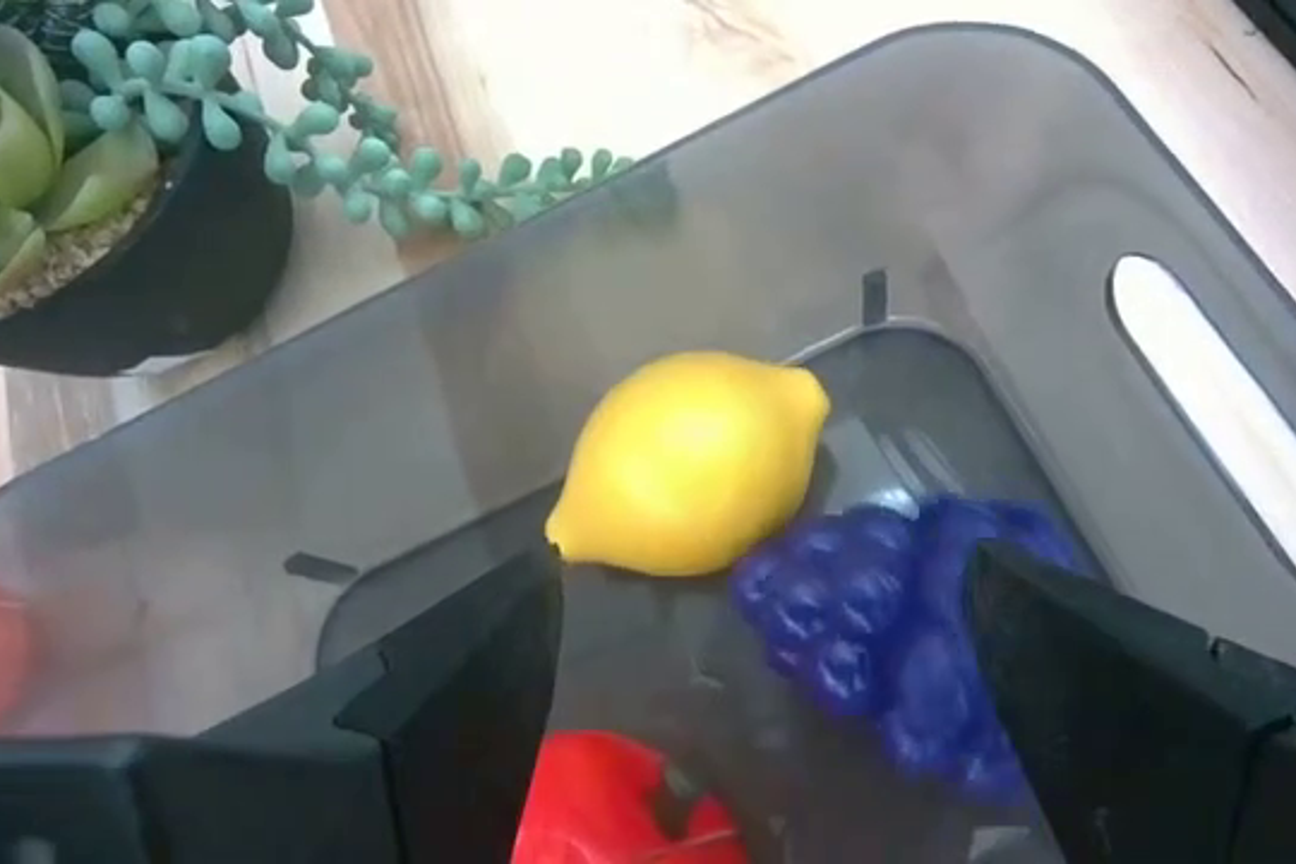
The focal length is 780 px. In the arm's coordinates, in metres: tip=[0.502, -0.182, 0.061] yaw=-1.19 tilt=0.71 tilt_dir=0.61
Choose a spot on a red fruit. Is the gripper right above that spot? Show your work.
Red fruit: at (606, 805)
Going straight down, the gripper lands at: (781, 593)
Gap right in the image ~ -0.030 m
Gap up in the image ~ -0.033 m
Image right, in the arm's axes = (cos(yaw), sin(yaw)) = (cos(-1.19), sin(-1.19)) = (0.372, -0.928)
Image up, in the arm's axes = (-sin(yaw), cos(yaw)) = (0.928, 0.372)
Move = gap right * image right + gap up * image up = -0.030 * (0.372, -0.928) + (-0.033) * (0.928, 0.372) = (-0.042, 0.016) m
New position = tip + move = (0.502, -0.182) + (-0.042, 0.016) = (0.460, -0.166) m
Length of the move = sqrt((-0.042)**2 + 0.016**2) = 0.045 m
Lined up (within 0.02 m)? 0.045 >= 0.02, so no
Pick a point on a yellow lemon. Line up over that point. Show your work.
Yellow lemon: at (690, 464)
Going straight down, the gripper lands at: (781, 593)
Gap right in the image ~ -0.016 m
Gap up in the image ~ 0.024 m
Image right, in the arm's axes = (cos(yaw), sin(yaw)) = (cos(-1.19), sin(-1.19)) = (0.372, -0.928)
Image up, in the arm's axes = (-sin(yaw), cos(yaw)) = (0.928, 0.372)
Move = gap right * image right + gap up * image up = -0.016 * (0.372, -0.928) + 0.024 * (0.928, 0.372) = (0.016, 0.024) m
New position = tip + move = (0.502, -0.182) + (0.016, 0.024) = (0.518, -0.158) m
Length of the move = sqrt(0.016**2 + 0.024**2) = 0.029 m
Lined up before the move (within 0.02 m)? 0.029 >= 0.02, so no
